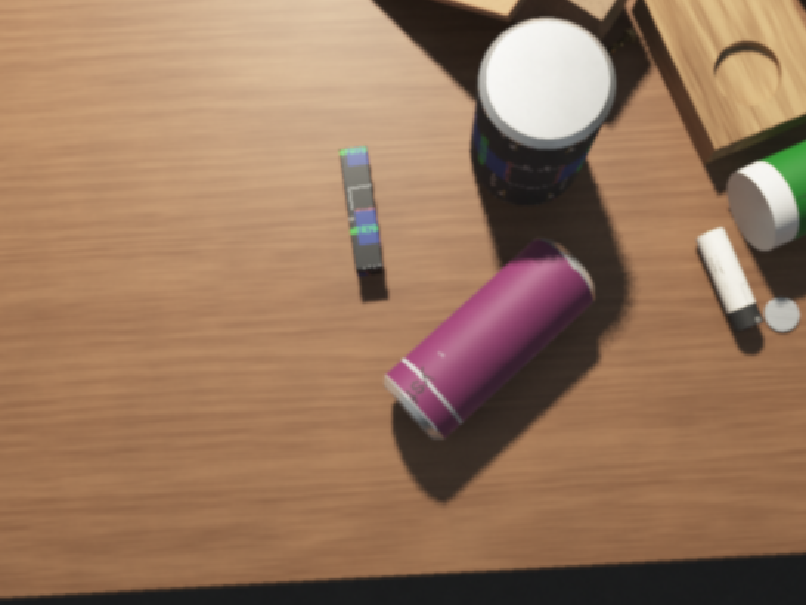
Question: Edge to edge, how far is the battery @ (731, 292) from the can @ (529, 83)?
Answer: about 86 millimeters

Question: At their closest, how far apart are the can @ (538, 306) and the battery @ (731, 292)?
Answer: about 79 millimeters

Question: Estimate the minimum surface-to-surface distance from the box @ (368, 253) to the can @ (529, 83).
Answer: about 66 millimeters

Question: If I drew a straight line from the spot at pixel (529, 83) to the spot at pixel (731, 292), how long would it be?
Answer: about 190 millimeters

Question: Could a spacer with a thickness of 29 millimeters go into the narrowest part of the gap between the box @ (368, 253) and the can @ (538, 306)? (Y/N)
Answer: Y

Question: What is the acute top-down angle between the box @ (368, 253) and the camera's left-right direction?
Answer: about 82°

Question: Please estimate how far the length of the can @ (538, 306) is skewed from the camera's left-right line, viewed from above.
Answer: about 42°

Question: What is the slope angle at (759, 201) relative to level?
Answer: about 89°

